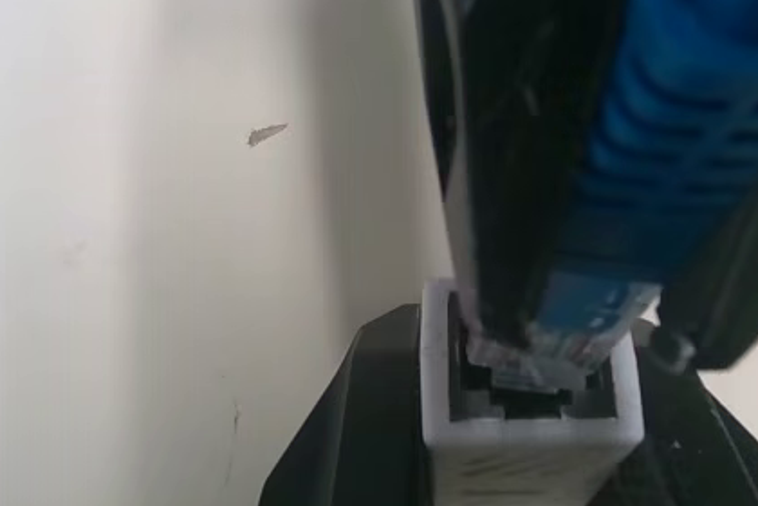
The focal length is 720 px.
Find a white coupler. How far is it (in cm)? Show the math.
Position in the image: (529, 434)
Opposite edges: (421, 400), (639, 400)
Size in pixels = 639 - 421 = 218 px
True size ~ 2.1 cm
Depth = focal length * true size / size in pixels = 720 * 2.1 / 218 = 6.9 cm
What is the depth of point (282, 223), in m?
0.119
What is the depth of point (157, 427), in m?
0.105
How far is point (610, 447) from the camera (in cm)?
6.6
